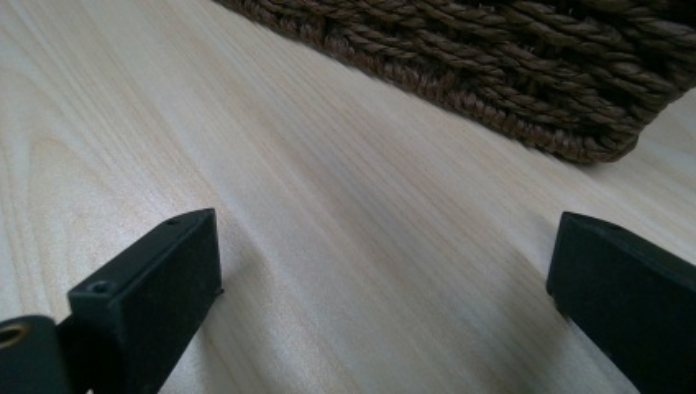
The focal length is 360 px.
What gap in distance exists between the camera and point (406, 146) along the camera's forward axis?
118 millimetres

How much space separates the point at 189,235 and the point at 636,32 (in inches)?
4.18

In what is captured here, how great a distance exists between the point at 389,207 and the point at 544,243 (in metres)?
0.045

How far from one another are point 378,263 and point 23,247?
0.334 feet

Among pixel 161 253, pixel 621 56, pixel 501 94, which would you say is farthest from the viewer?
pixel 501 94

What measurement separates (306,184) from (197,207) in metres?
0.033

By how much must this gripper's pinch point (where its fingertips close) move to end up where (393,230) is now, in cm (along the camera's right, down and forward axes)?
(0.5, 0.1, -0.8)

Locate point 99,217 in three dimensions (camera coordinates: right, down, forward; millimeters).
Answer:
(-74, 6, 106)

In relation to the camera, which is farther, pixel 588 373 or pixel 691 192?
pixel 691 192

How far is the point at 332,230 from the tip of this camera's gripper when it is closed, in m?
0.015

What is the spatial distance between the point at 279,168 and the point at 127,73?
7.5 centimetres

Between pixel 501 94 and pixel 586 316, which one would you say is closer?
pixel 586 316

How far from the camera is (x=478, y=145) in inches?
4.67

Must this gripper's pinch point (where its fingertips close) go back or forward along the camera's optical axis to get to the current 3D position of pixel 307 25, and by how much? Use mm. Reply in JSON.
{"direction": "forward", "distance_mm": 19}

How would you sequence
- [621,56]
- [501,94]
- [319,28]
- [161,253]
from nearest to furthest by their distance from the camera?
[161,253] → [621,56] → [501,94] → [319,28]

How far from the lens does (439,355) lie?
3.48 inches

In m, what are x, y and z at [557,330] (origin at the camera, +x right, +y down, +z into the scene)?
(0.054, 0.034, 0.091)

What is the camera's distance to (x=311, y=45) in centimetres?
14.1

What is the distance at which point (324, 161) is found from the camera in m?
0.116

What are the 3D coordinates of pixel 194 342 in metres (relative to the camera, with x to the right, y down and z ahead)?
(-0.038, 0.037, 0.090)

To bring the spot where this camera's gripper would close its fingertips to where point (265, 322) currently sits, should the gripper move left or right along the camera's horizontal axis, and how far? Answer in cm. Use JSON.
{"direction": "left", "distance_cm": 3.0}

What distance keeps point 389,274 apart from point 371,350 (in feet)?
0.066

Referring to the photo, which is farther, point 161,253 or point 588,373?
point 588,373

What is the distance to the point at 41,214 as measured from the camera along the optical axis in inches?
4.20

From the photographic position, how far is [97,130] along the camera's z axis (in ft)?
0.399

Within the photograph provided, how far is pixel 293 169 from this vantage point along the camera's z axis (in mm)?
114

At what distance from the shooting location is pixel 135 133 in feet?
0.396
